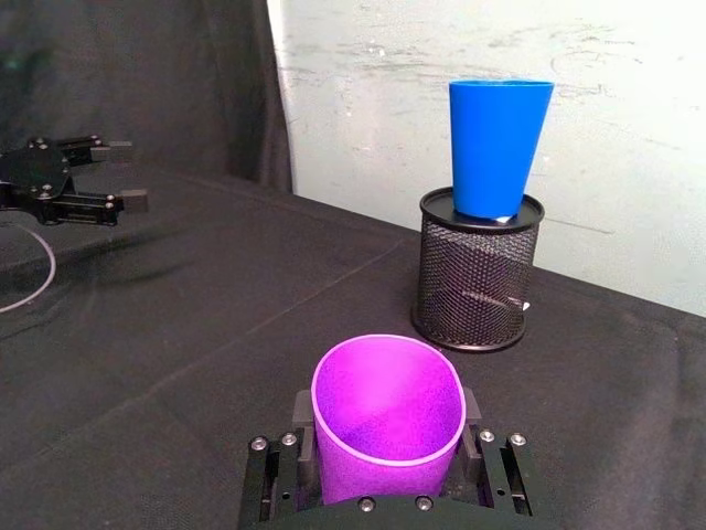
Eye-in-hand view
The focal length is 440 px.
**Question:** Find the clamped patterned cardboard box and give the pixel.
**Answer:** The camera can't see the clamped patterned cardboard box from here.

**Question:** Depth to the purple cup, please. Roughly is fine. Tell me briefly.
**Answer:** Around 0.17 m.

